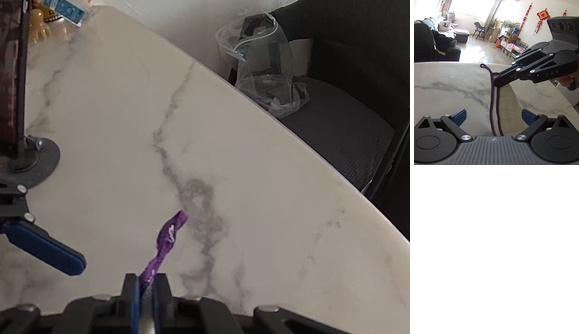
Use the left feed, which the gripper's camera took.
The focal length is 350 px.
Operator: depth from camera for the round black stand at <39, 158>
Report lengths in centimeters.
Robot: 34.0cm.
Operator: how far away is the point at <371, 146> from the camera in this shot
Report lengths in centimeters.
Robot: 85.8cm.
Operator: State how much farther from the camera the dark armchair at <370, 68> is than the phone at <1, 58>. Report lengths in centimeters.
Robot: 60.2cm.
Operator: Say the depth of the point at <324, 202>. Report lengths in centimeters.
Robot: 30.8cm.
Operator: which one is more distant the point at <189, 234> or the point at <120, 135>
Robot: The point at <120, 135>.
